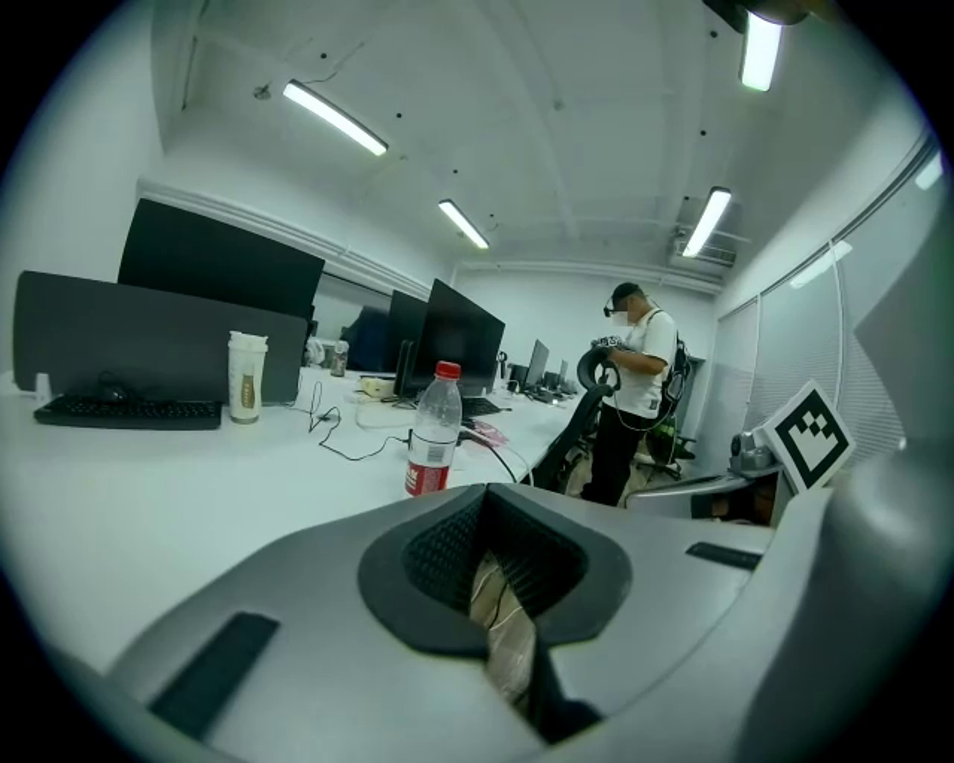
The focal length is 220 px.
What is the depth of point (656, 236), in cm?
252.8
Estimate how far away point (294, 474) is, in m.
0.288
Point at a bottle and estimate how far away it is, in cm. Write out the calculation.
Location: (434, 432)
Edge pixels: (414, 425), (458, 434)
Apparent size = √((458 − 414)² + (434 − 425)²) = 45 px
Real size ≈ 6.0 cm
Distance from the camera = focal length × real size ÷ apparent size = 220 × 6.0 ÷ 45 = 29.3 cm
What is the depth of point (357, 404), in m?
0.720
